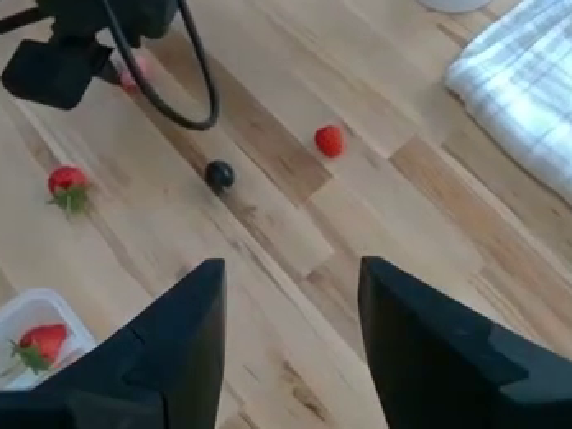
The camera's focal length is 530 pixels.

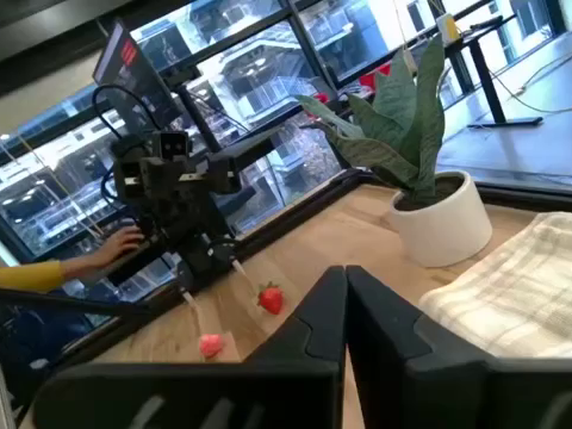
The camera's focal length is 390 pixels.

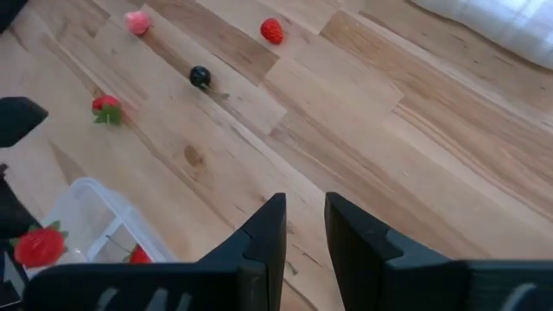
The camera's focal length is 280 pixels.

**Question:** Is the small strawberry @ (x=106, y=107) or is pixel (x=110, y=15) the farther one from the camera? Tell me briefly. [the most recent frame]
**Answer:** That would be pixel (x=110, y=15).

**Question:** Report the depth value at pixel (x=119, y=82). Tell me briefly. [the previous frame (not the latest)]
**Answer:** Looks like 1406 millimeters.

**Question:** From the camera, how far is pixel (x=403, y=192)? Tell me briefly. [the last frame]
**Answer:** Close to 265 millimeters.

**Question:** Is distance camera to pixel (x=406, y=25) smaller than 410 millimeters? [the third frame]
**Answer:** yep

